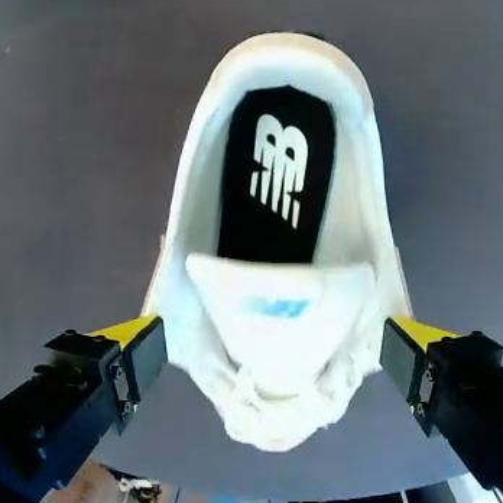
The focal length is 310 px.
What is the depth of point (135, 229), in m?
0.212
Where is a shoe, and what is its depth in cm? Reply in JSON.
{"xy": [278, 284], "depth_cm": 11.0}
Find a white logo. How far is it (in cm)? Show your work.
Position in the image: (281, 149)
Edge pixels: (262, 169), (303, 173)
Size in the image = √((303 - 262)² + (173 - 169)²) = 41 px
Physical size ≈ 2.3 cm
Depth = focal length · physical size / size in the image = 310 · 2.3 / 41 = 17.4 cm
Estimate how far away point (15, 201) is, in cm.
20.6
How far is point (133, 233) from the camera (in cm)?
21.2
